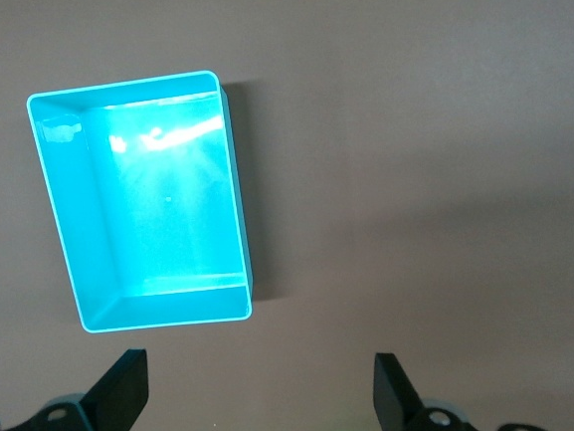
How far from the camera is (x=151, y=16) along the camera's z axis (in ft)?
1.778

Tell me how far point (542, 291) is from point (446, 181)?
0.242 meters

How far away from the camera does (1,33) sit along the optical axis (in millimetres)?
551

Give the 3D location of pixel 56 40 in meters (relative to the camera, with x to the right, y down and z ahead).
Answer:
(-0.328, -0.248, 0.551)

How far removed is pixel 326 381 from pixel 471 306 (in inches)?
10.55

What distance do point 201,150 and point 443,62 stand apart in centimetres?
36.7

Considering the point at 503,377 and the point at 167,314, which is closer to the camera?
the point at 167,314

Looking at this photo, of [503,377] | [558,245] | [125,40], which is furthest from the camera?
[503,377]

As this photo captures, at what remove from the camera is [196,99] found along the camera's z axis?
0.564 metres

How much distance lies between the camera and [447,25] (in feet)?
1.757

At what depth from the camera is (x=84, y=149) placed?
57.3cm

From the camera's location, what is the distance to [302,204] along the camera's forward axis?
587 mm

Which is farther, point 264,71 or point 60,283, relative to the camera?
point 60,283

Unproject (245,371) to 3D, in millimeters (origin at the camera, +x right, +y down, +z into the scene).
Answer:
(-71, 266, 644)

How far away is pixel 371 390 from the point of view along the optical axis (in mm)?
646

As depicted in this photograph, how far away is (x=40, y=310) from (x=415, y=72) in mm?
698

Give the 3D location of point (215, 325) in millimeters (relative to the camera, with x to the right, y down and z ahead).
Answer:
(-118, 183, 629)

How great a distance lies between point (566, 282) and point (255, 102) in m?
0.558

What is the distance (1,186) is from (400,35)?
0.635m

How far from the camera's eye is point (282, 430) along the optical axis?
0.665 meters

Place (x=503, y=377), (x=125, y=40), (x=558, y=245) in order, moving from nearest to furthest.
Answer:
(x=125, y=40), (x=558, y=245), (x=503, y=377)

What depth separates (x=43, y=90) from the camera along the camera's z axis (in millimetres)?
564
